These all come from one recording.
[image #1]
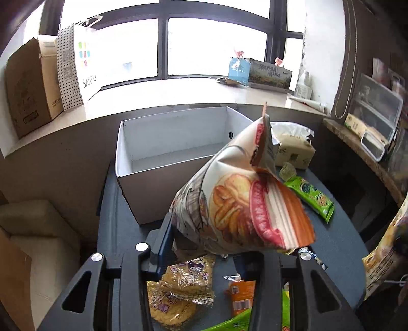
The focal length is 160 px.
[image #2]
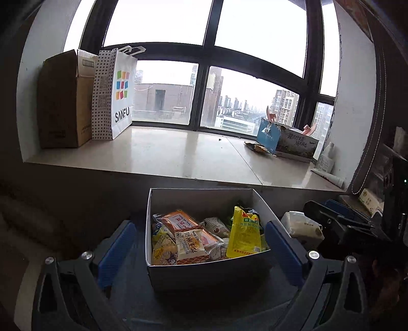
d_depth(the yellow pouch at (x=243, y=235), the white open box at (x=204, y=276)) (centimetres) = 6
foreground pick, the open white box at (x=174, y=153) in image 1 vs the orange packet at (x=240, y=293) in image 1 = orange packet
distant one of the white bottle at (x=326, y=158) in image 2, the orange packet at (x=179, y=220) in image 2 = white bottle
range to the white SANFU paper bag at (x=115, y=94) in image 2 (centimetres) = 53
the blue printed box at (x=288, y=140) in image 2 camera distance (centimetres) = 70
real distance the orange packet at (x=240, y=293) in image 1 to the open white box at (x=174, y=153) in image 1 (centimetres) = 36
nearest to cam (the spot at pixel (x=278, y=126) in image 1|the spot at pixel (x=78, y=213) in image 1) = spot at pixel (x=278, y=126) in image 1
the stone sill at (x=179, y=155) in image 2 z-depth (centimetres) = 54
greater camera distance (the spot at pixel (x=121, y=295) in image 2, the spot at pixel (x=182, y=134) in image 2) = spot at pixel (x=182, y=134) in image 2
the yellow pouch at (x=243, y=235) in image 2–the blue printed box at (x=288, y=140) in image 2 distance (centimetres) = 62
